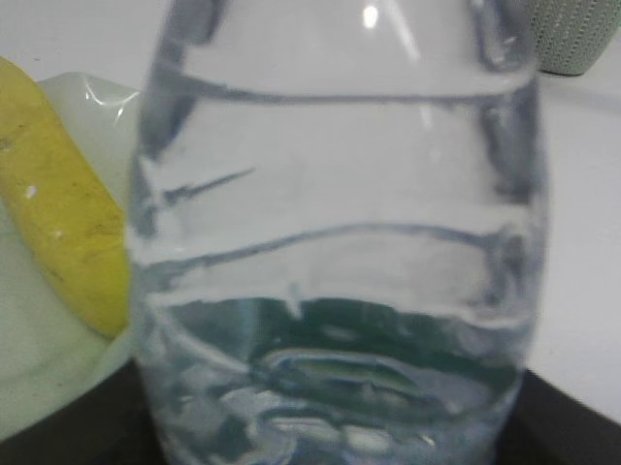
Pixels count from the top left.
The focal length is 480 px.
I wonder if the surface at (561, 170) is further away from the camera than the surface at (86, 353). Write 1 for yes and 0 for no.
1

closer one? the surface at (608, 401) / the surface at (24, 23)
The surface at (608, 401).

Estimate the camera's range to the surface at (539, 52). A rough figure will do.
48 centimetres.

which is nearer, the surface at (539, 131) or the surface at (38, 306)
The surface at (38, 306).

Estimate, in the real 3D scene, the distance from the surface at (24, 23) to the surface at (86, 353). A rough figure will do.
44 centimetres.

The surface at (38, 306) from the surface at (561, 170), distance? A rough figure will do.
32 centimetres.

